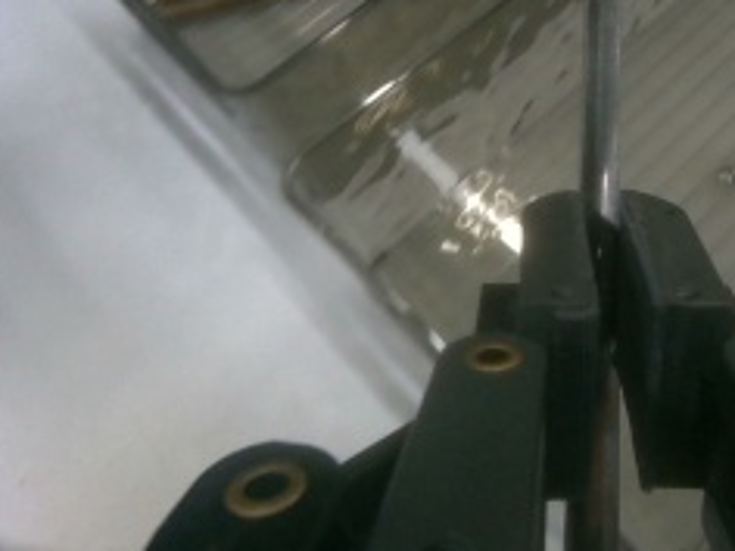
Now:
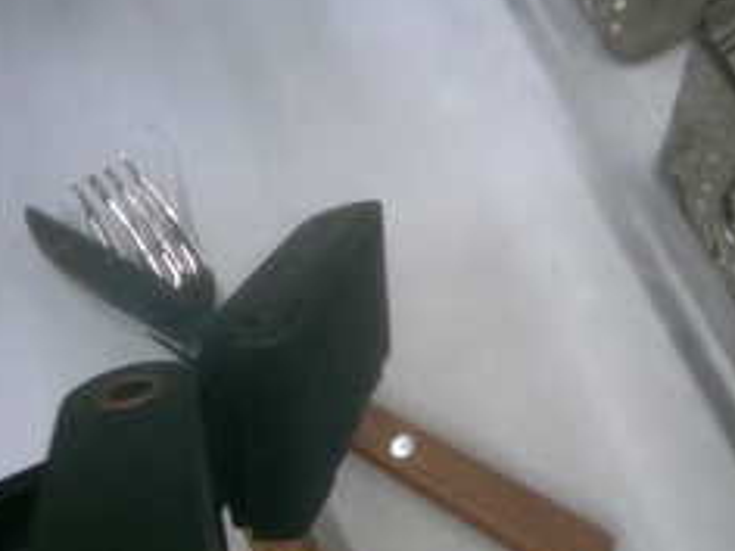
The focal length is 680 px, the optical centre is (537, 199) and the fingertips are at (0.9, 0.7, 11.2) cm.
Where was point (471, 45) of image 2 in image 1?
[188, 225]
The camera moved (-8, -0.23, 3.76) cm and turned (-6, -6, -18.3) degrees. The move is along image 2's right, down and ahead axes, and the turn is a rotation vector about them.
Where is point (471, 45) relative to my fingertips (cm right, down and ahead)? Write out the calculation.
Same point in image 1: (188, 225)
Lens distortion: small
Without the rotation = (188, 225) rotated by (6, 6, 18.3) degrees = (290, 59)
Shift in x = 290 − 471 = -181 px
Pixels from centre = 290 − 537 = -247 px
Depth = (focal length × move right − pixels from centre × move ahead) / shift = (680 × (-8) − (-247) × 3.76) / (-181) = (-5440 − (-928.72)) / (-181) = -4511.28 / (-181) = 24.9 cm
Right of the camera = (x − centre x) × depth / focal length = (471 − 537) × 24.9 / 680 = -2.4 cm
Down from the camera = (y − centre y) × depth / focal length = (45 − 199) × 24.9 / 680 = -5.6 cm
Offset = (right, down, depth) − fingertips = (-2.4, -5.6, 24.9) − (0.9, 0.7, 11.2) = (-3.3, -6.3, 13.7) cm
Is that point where the fingertips would close? no
